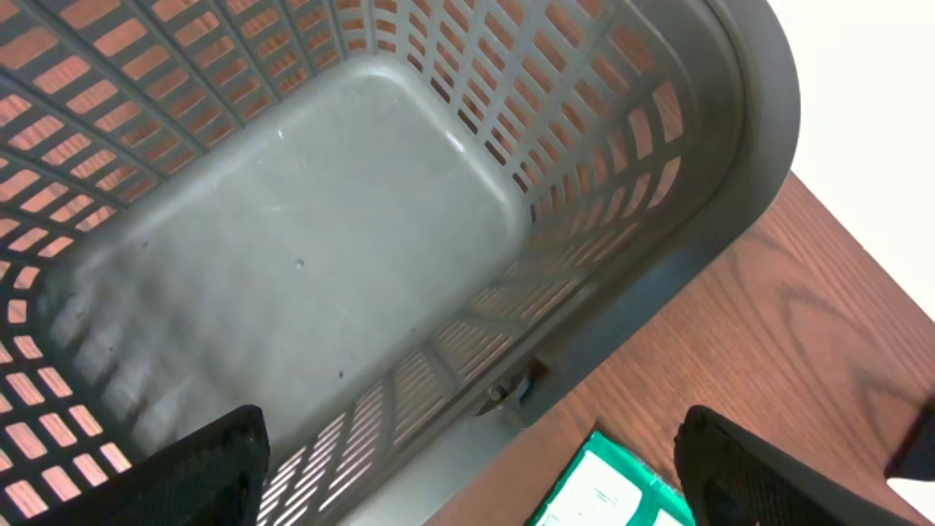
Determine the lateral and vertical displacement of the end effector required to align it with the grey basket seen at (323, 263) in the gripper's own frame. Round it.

To line the gripper up with the grey basket seen at (323, 263) in its own frame, it should move 13 cm to the left and 11 cm down.

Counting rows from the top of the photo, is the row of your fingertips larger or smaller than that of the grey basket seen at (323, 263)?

The row number is larger for the fingertips.

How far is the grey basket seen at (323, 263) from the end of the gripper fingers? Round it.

The distance separating the grey basket from the fingertips is 34 cm.

